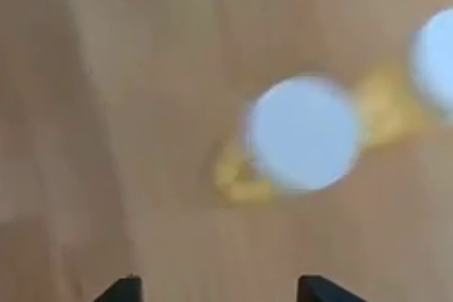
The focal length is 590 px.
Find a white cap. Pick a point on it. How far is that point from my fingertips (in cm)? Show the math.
Where the fingertips would meet: pixel (229, 298), depth ≈ 10.9 cm
White cap: pixel (304, 133), depth ≈ 13.3 cm
Forward = object depth - fingertip depth = 13.3 - 10.9 = 2.4 cm
Right of the fingertips ≈ 1.9 cm
Down from the fingertips ≈ -3.3 cm
Distance = √(forward² + right² + down²) = √(2.4² + 1.9² + (-3.3)²) = 4.5 cm
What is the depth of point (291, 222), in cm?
19.6
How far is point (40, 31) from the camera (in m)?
0.34
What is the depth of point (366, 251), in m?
0.20
